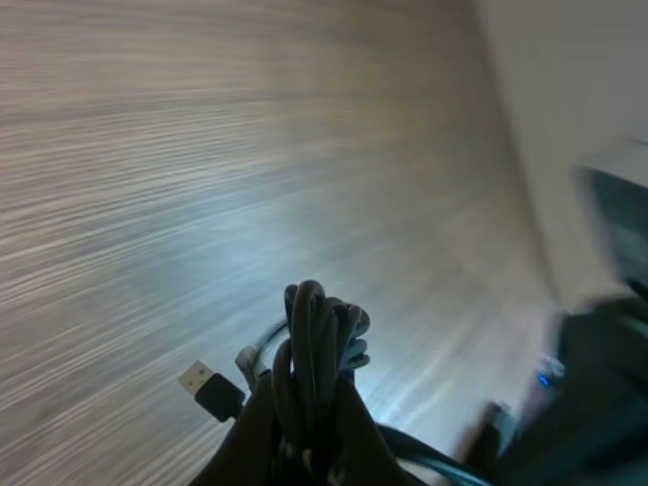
Q1. From this vantage point, how far off is point [504, 110], in cm?
A1. Approximately 75.4 cm.

Q2. From this vantage point, how far off is point [143, 375], in cm?
A2. Approximately 22.4 cm.

Q3. I'd like to know the distance between point [363, 141] and point [201, 191]. Use cm.
A3. Approximately 19.6 cm.

Q4. Camera-to-point [138, 343] range, in cm?
A4. Approximately 22.5 cm.

Q5. What's the z-distance of point [390, 266] from the camera, in cm?
A5. Approximately 41.6 cm.

